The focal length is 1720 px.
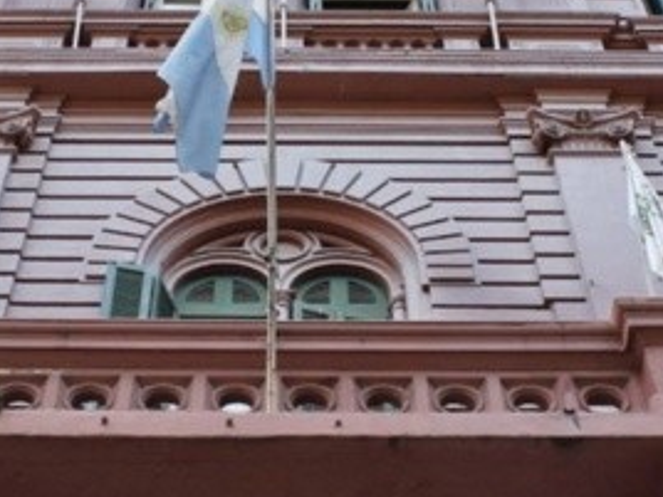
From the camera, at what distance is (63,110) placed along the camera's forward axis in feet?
48.0

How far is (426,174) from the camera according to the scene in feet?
45.5

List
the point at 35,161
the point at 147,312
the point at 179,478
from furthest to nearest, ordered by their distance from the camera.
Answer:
1. the point at 35,161
2. the point at 147,312
3. the point at 179,478

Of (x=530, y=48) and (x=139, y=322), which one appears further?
(x=530, y=48)

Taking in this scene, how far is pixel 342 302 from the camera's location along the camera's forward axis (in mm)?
12765

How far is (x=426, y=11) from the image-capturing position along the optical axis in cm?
1629

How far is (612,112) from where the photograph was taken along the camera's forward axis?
565 inches

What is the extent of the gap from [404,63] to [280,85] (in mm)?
1086

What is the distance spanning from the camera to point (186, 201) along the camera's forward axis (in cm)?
1343

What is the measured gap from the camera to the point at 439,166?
45.8 ft

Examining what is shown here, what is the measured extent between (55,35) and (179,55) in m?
4.54

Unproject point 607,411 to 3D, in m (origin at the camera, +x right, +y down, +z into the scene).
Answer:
(1.50, 0.89, 9.43)

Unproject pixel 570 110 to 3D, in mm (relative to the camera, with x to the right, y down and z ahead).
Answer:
(1997, -1161, 14457)

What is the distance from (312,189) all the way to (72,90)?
2.49m

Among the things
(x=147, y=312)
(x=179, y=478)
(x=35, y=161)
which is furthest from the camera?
(x=35, y=161)

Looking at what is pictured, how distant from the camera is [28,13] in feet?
51.8

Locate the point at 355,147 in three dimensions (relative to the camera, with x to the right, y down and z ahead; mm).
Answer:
(192, -837, 14195)

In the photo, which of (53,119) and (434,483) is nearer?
(434,483)

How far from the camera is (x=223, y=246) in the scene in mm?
13280

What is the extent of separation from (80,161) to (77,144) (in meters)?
0.29

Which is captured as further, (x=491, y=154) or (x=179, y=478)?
(x=491, y=154)

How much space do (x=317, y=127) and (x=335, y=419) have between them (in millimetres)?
5717

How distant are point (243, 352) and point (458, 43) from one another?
6.56 meters
